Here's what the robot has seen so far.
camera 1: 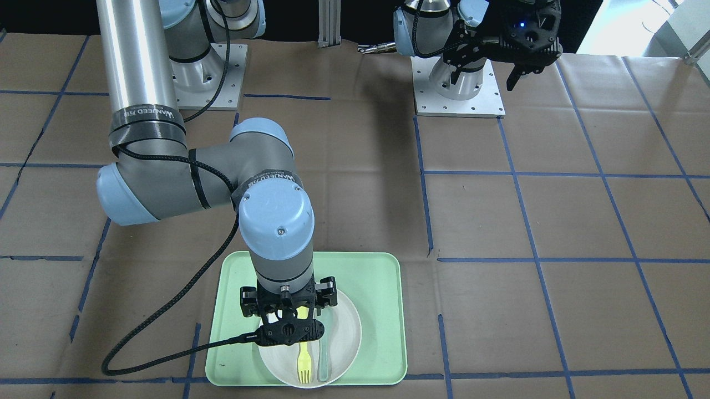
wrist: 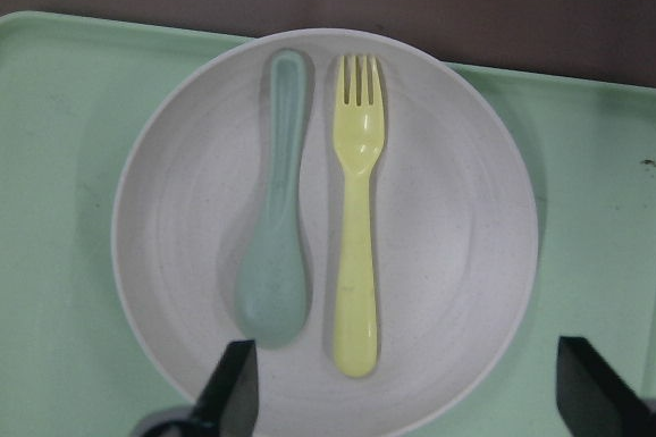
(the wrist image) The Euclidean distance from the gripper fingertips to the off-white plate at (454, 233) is 119 millimetres.
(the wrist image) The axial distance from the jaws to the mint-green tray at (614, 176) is 123 millimetres.
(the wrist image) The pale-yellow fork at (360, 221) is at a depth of 262 millimetres.
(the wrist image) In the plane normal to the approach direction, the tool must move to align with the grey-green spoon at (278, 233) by 56 millimetres to the left and 14 millimetres up.
